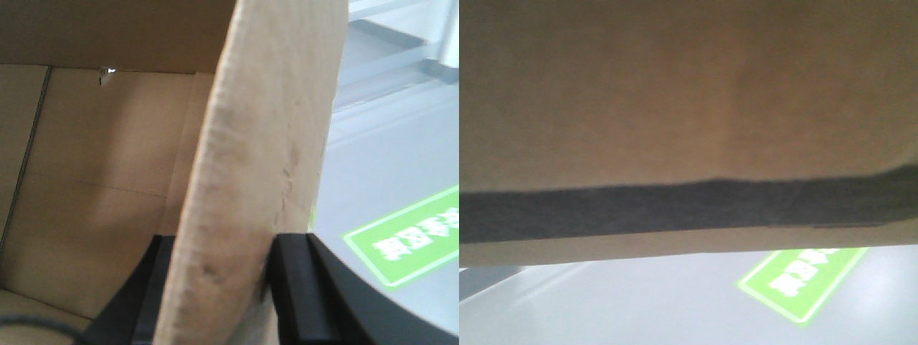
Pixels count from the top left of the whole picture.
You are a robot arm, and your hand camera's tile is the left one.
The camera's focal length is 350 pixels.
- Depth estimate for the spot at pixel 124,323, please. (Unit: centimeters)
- 7.2 centimeters
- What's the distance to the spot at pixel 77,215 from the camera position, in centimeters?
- 37.0 centimeters
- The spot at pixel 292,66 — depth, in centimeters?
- 11.2 centimeters
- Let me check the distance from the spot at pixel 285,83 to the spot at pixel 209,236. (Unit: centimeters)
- 5.6 centimeters
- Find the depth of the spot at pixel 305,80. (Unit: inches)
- 5.1 inches
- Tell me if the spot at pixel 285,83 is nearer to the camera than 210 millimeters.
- yes
